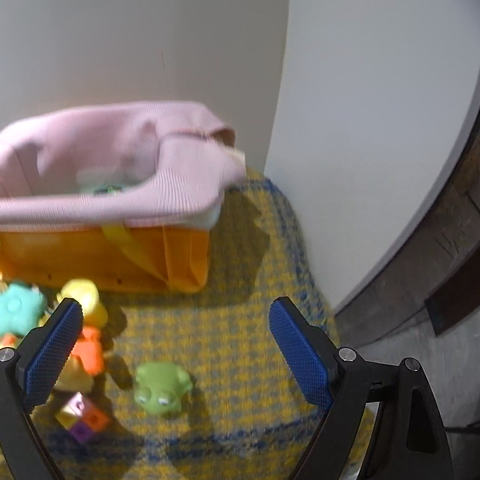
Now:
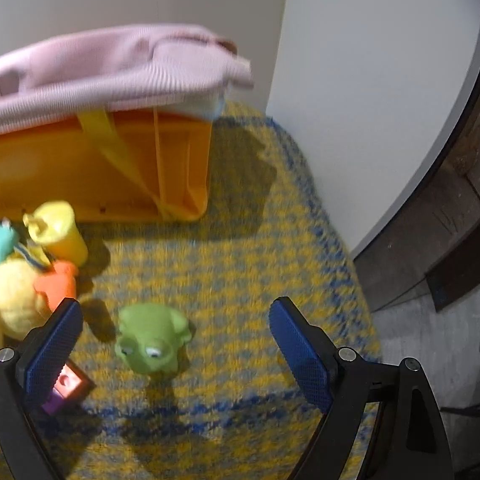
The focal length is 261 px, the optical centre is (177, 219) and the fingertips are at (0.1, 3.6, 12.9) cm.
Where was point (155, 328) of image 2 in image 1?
[164, 379]
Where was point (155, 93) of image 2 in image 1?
[163, 214]
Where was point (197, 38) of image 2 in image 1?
[198, 134]
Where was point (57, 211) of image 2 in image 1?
[83, 288]
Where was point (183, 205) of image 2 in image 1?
[187, 278]
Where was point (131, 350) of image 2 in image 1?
[146, 398]
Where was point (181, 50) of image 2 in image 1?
[184, 152]
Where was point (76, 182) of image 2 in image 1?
[97, 259]
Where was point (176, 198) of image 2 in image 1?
[181, 273]
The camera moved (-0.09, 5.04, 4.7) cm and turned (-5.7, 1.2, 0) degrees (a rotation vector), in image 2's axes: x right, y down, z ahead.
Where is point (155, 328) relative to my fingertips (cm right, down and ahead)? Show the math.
Same point in image 1: (164, 379)
Lens distortion: too large to triangulate
Depth by eye ~ 16.2 cm
Right of the camera ~ -1.4 cm
Down from the camera ~ 7.2 cm
Offset = (right, down, depth) - fingertips = (-1.4, 7.2, 16.2) - (0.1, 3.6, 12.9) = (-1.5, 3.6, 3.3) cm
Is that point where the fingertips would close? no
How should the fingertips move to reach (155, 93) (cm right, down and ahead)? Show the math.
Same point in image 1: (163, 214)
Lens distortion: too large to triangulate
Depth by eye ~ 13.6 cm
Right of the camera ~ -1.3 cm
Down from the camera ~ -7.2 cm
Offset = (right, down, depth) - fingertips = (-1.3, -7.2, 13.6) - (0.1, 3.6, 12.9) = (-1.4, -10.8, 0.7) cm
Is that point where the fingertips would close? no
